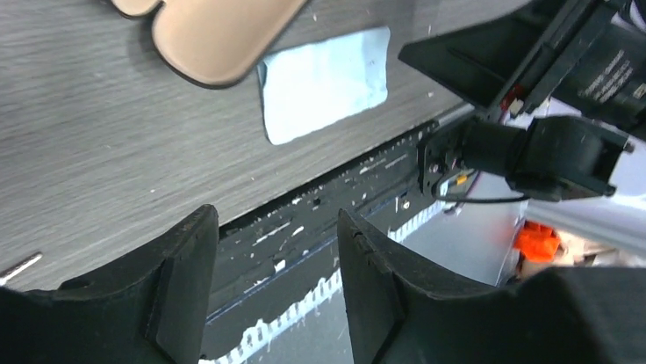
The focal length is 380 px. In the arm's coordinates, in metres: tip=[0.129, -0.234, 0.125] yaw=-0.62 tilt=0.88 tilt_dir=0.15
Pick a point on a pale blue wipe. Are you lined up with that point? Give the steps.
Pale blue wipe: pixel (322, 78)
Spot straight below the gripper: (156, 156)
Gap right in the image ≈ 0.137 m
Gap up in the image ≈ 0.039 m
Image right, in the arm's axes = (cos(yaw), sin(yaw)) = (cos(-0.62), sin(-0.62)) = (0.814, -0.581)
Image up, in the arm's axes = (-sin(yaw), cos(yaw)) = (0.581, 0.814)
Move = gap right × image right + gap up × image up = 0.137 × (0.814, -0.581) + 0.039 × (0.581, 0.814) = (0.134, -0.048) m
Target = tip + move = (0.129, -0.234) + (0.134, -0.048) = (0.263, -0.282) m
Distance to move = √(0.134² + (-0.048)²) = 0.142 m
Lined up (within 0.02 m)? 0.142 ≥ 0.02, so no
